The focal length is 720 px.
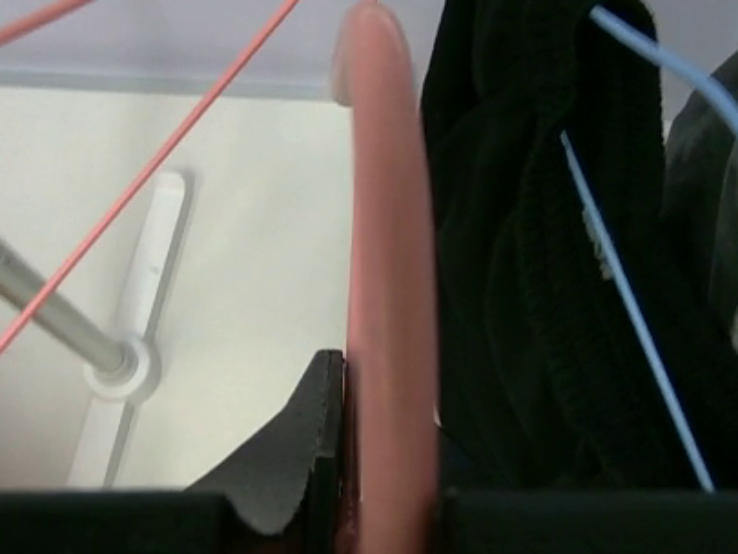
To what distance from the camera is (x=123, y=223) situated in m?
0.647

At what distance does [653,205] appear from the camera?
1.010 feet

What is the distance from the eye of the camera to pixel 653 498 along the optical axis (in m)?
0.034

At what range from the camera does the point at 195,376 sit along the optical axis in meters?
0.590

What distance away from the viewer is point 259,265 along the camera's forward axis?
62.8cm

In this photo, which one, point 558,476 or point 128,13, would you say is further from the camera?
point 128,13

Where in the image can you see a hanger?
(387,285)

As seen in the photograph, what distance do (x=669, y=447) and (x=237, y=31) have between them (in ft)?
1.755

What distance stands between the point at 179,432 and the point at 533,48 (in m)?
0.434

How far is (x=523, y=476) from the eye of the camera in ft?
1.327

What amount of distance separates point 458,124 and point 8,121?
0.537 metres

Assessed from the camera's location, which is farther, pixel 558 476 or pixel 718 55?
pixel 718 55

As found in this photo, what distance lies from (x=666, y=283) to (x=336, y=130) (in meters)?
0.432

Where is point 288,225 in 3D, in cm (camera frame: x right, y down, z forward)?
(-7.2, -4.7, 64.1)

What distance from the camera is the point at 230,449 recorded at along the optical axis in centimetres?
56.7

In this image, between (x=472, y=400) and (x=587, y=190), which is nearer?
(x=587, y=190)

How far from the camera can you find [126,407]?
56.8 cm

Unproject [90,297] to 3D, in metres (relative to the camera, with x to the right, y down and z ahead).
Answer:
(-0.244, 0.018, 0.620)
